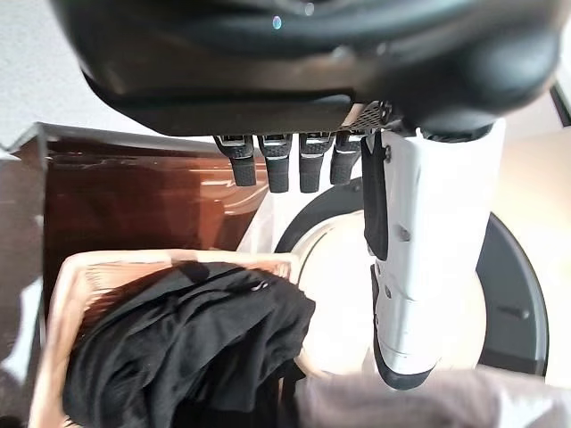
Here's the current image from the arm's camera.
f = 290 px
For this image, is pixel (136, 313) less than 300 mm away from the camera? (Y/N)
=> Y
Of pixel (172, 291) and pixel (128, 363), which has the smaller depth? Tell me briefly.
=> Pixel (128, 363) is in front.
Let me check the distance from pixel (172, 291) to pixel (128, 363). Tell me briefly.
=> Around 52 mm.
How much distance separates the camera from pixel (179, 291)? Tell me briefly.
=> Depth: 221 mm.
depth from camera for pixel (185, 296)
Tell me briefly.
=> Somewhere near 217 mm.
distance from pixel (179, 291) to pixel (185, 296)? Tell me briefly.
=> Roughly 7 mm in a straight line.
